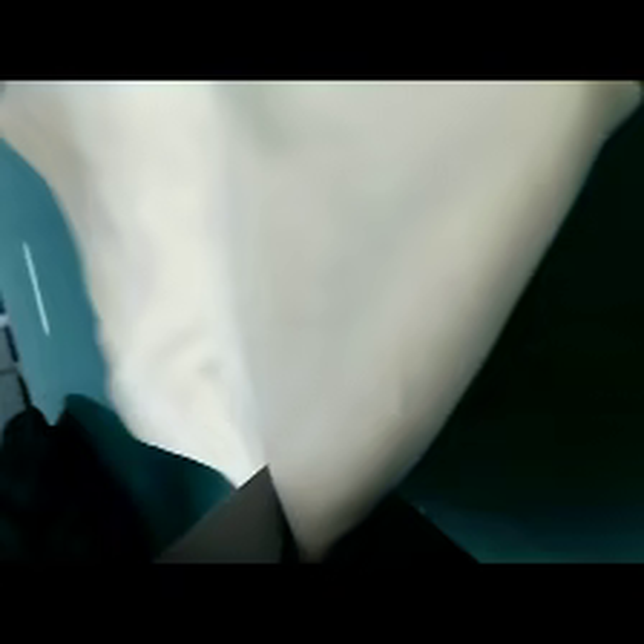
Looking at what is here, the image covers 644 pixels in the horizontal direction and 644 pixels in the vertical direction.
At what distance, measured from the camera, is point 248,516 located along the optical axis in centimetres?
12.6
